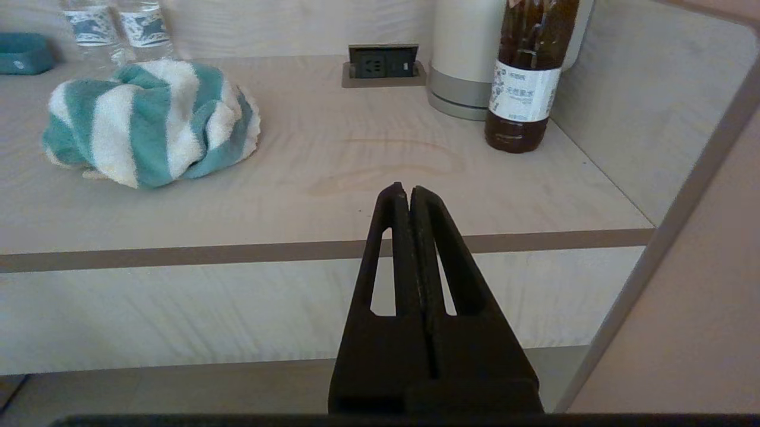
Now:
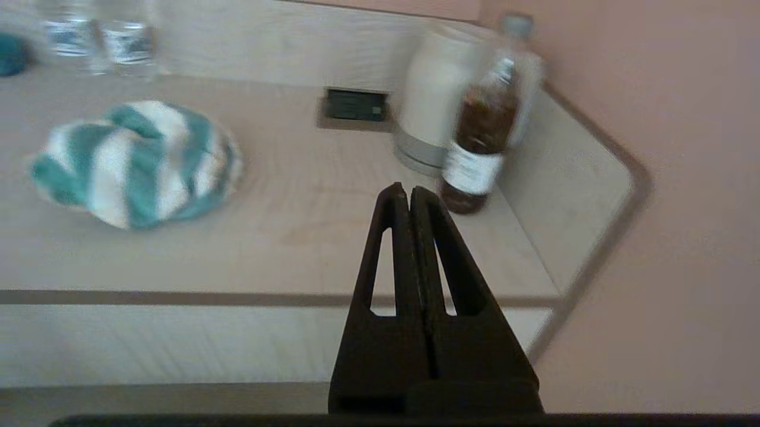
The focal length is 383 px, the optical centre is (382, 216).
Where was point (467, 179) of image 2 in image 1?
[519, 105]
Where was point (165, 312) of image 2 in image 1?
[181, 273]
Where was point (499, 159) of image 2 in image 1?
[557, 73]
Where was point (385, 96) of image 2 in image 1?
[414, 50]
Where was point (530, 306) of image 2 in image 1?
[615, 245]
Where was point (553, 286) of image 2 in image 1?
[644, 218]
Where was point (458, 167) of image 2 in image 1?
[507, 92]
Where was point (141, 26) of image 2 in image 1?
[156, 6]
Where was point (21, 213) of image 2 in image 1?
[34, 184]
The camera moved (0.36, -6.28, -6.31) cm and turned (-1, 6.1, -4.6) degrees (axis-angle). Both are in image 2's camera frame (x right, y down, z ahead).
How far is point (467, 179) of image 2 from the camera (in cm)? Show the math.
Same point in image 1: (519, 105)
Lens distortion: small
Corrected for the turn = (519, 105) rotated by (1, -6.1, 4.6) degrees = (483, 111)
Parallax in y = 111 - 179 = -68 px
Pixels from centre = 111 - 216 = -105 px
Depth = (focal length * move down - pixels from centre * move ahead) / parallax = (383 * (-6.28) - (-105) * (-6.31)) / (-68) = (-2405.24 - 662.55) / (-68) = -3067.79 / (-68) = 45.1 cm
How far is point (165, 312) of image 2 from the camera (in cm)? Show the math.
Same point in image 1: (181, 273)
Lens distortion: small
Corrected for the turn = (181, 273) rotated by (1, -6.1, 4.6) degrees = (122, 251)
Parallax in y = 251 - 312 = -61 px
Pixels from centre = 251 - 216 = 35 px
Depth = (focal length * move down - pixels from centre * move ahead) / parallax = (383 * (-6.28) - 35 * (-6.31)) / (-61) = (-2405.24 - (-220.85)) / (-61) = -2184.39 / (-61) = 35.8 cm
